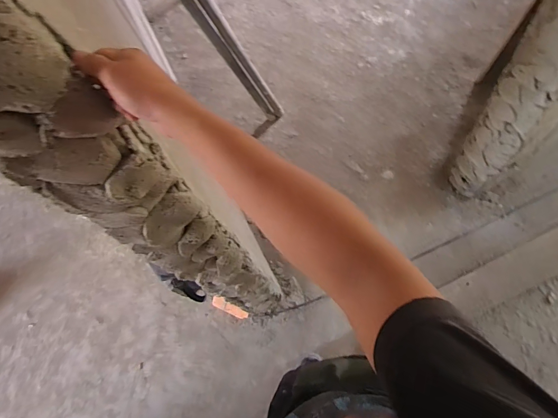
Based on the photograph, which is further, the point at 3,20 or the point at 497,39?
the point at 497,39

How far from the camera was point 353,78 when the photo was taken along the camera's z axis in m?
1.994

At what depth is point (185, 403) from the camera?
63.63 inches

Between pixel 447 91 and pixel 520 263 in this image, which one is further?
pixel 447 91

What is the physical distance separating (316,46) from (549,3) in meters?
1.371

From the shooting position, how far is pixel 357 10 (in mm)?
2157

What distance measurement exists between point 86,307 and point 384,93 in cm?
187.0

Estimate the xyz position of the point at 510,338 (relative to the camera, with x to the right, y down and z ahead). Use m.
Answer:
(0.918, 0.511, 1.436)

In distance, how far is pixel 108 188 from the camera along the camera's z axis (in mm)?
506

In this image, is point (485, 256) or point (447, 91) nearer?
point (485, 256)

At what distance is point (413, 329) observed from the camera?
0.284 m

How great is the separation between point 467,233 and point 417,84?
0.817 meters

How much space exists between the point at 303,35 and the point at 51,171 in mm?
2016

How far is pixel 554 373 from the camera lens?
54.29 inches

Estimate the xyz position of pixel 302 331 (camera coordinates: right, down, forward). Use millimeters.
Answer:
(104, 537, 1606)

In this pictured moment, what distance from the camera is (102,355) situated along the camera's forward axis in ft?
5.642

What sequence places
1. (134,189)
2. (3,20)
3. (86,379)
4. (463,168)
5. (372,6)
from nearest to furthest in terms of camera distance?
(3,20) → (134,189) → (463,168) → (86,379) → (372,6)

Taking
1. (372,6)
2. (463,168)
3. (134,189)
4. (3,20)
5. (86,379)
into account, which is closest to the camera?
(3,20)

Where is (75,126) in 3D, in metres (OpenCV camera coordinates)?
(-0.230, -0.094, 0.421)

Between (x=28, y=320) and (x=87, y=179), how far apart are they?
70.89 inches

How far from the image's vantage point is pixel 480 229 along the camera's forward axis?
1.605 meters

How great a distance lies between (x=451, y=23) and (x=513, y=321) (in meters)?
1.555

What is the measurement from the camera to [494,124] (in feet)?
4.073
